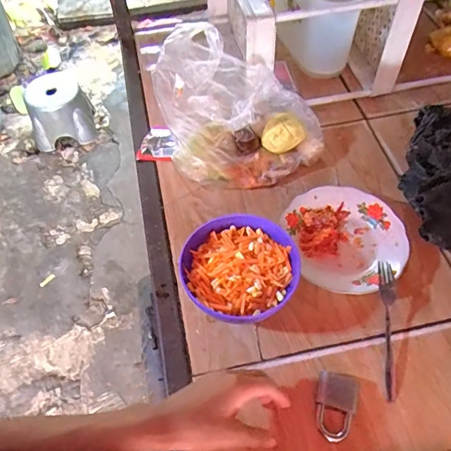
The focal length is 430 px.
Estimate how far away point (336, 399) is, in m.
0.504
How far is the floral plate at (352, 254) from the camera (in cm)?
64.6
